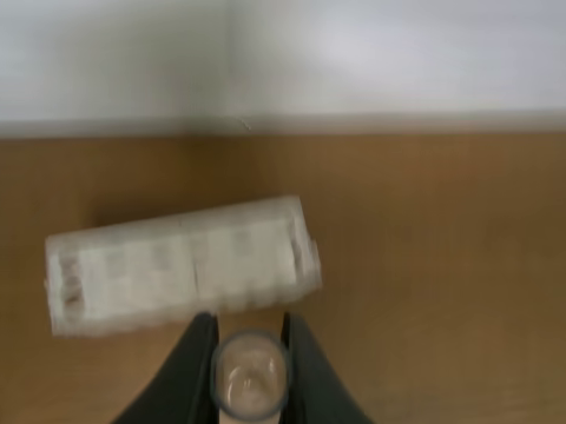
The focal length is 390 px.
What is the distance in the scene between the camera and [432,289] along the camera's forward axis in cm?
37.5

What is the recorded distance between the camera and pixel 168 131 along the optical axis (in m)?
0.384

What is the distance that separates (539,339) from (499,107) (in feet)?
0.718

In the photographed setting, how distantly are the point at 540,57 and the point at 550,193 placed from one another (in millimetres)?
182

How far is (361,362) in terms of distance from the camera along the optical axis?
34.2cm

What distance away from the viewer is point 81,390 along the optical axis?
11.91 inches

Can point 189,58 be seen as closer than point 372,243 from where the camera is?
Yes

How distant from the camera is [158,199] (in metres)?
0.371

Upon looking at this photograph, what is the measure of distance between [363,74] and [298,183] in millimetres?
128

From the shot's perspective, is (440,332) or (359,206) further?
(359,206)

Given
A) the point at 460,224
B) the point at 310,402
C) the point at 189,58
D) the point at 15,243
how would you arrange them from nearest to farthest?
1. the point at 310,402
2. the point at 189,58
3. the point at 15,243
4. the point at 460,224

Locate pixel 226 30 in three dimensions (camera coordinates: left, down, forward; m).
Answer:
(0.038, -0.122, 0.256)

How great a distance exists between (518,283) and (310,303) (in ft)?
0.673

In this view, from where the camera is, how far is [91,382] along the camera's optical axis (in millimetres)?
306

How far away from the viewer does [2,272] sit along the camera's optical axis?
0.326 metres

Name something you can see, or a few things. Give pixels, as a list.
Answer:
- clear test tube (250, 389)

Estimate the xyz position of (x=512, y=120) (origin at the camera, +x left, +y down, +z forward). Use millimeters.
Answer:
(-235, -94, 416)

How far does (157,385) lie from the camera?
0.066 metres
